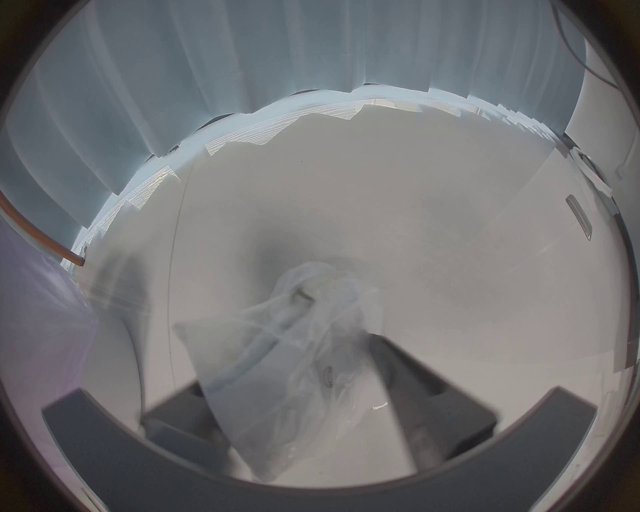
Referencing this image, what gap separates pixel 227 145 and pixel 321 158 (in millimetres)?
210

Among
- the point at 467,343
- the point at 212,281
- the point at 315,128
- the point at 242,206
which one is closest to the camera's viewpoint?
the point at 467,343

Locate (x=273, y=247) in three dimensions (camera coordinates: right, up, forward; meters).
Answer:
(-0.046, 0.008, 0.168)

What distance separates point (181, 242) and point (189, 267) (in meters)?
0.046

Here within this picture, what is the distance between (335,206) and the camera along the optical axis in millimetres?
181

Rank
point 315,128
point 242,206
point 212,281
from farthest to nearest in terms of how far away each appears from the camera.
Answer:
point 315,128
point 242,206
point 212,281

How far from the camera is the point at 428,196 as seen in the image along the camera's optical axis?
17.6cm

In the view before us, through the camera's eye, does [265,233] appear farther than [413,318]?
Yes

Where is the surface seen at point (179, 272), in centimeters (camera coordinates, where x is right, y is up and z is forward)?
(-16.4, -1.9, 16.8)

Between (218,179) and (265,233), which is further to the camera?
(218,179)

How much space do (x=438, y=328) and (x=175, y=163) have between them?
50.7 centimetres

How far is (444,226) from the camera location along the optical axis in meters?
0.157

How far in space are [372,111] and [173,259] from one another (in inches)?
17.32

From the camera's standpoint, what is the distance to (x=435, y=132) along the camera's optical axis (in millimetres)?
242

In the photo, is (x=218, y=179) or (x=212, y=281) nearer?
(x=212, y=281)

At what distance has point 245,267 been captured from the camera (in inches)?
6.36

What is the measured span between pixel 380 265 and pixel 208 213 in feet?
0.717

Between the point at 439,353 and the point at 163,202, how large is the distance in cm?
42.3

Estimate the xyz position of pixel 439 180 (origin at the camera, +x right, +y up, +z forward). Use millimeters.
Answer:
(156, 97, 186)

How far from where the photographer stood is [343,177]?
0.660 ft

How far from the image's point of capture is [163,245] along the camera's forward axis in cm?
19.0

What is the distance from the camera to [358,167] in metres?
0.207

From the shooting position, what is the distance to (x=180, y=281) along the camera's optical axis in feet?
0.533
